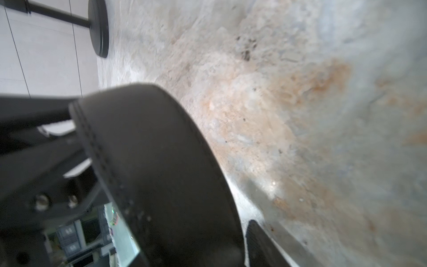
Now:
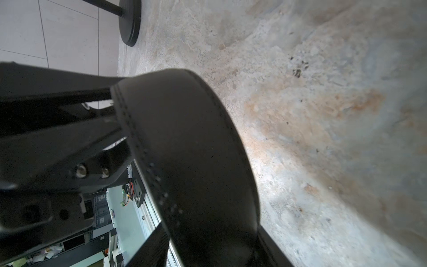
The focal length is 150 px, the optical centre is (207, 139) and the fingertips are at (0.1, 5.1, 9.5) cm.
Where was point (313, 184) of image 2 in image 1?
[281, 195]
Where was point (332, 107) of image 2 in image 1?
[290, 92]
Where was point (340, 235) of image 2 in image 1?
[321, 264]
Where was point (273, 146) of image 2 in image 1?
[233, 150]
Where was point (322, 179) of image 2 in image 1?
[290, 189]
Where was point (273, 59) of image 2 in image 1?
[220, 44]
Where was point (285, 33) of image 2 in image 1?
[227, 9]
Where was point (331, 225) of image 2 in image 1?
[309, 250]
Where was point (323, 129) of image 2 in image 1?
[283, 123]
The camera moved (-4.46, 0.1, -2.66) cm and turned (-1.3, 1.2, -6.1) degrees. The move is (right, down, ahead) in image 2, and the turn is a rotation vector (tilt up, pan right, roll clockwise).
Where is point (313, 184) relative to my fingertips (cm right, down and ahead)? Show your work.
In image 1: (281, 195)
Lens distortion: small
With the camera's turn undone = (281, 195) rotated by (1.3, -1.2, 6.1) degrees = (270, 198)
Parallax in x = 270 − 313 = -43 px
Pixels from centre = 270 − 207 = 63 px
Depth = (focal length × move right − pixels from centre × move ahead) / parallax = (150 × (-4.46) − 63 × (-2.66)) / (-43) = (-669 − (-167.58)) / (-43) = -501.42 / (-43) = 11.7 cm
Right of the camera ≈ 8.3 cm
Down from the camera ≈ 3.2 cm
Offset = (right, down, depth) − fingertips = (8.3, 3.2, 11.7) − (0.1, 5.1, 9.5) = (8.2, -1.9, 2.2) cm
Between the fingers? no
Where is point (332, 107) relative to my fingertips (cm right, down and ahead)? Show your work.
In image 1: (290, 92)
Lens distortion: small
With the camera's turn undone = (290, 92) rotated by (1.3, -1.2, 6.1) degrees = (291, 98)
Parallax in x = 291 − 332 = -41 px
Pixels from centre = 291 − 207 = 84 px
Depth = (focal length × move right − pixels from centre × move ahead) / parallax = (150 × (-4.46) − 84 × (-2.66)) / (-41) = (-669 − (-223.44)) / (-41) = -445.56 / (-41) = 10.9 cm
Right of the camera = (x − centre x) × depth / focal length = (332 − 207) × 10.9 / 150 = 9.1 cm
Down from the camera = (y − centre y) × depth / focal length = (107 − 139) × 10.9 / 150 = -2.3 cm
Offset = (right, down, depth) − fingertips = (9.1, -2.3, 10.9) − (0.1, 5.1, 9.5) = (9.0, -7.4, 1.4) cm
Between the fingers? no
